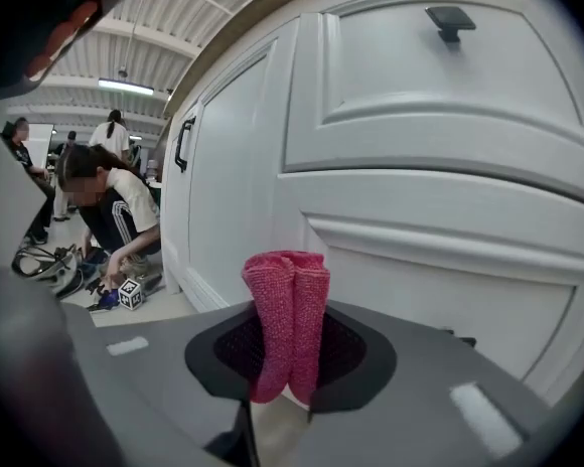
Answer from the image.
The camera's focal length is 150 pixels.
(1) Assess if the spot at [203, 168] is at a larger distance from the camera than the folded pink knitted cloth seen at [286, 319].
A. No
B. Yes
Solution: B.
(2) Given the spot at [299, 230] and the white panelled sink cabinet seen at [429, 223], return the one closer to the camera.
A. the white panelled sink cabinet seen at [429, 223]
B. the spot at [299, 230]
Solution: A.
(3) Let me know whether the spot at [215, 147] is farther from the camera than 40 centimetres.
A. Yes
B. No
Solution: B.
